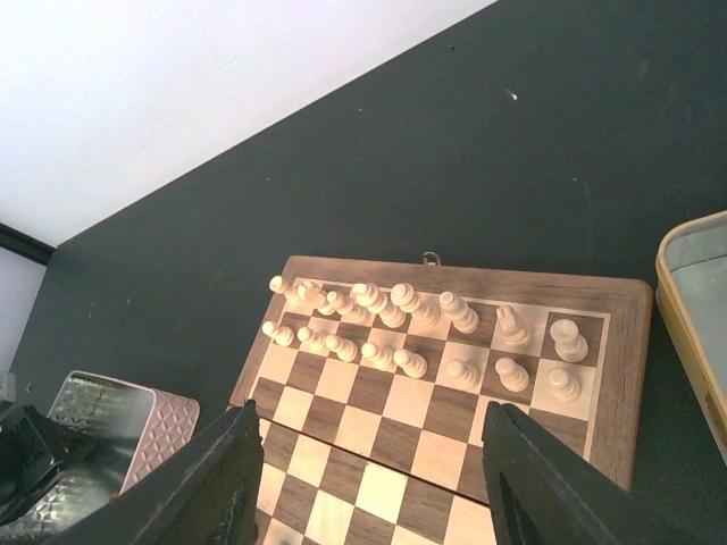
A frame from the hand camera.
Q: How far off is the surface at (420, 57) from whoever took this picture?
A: Approximately 494 millimetres.
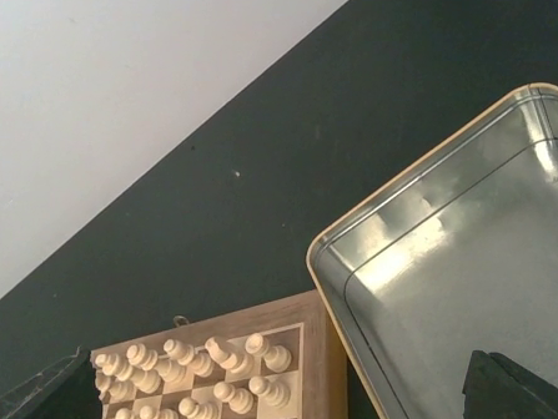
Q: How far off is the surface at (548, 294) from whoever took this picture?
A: Approximately 277 millimetres.
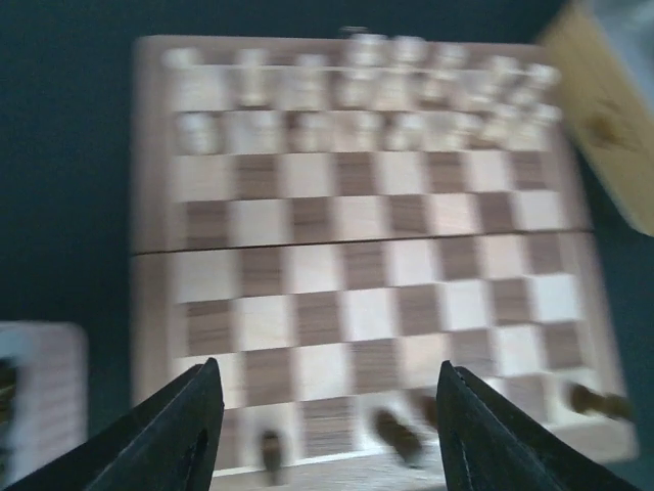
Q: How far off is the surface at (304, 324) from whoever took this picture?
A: Approximately 230 millimetres.
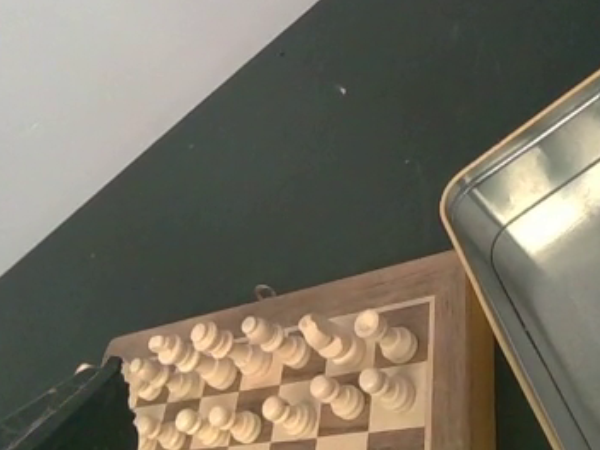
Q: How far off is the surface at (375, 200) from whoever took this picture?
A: Approximately 423 millimetres.
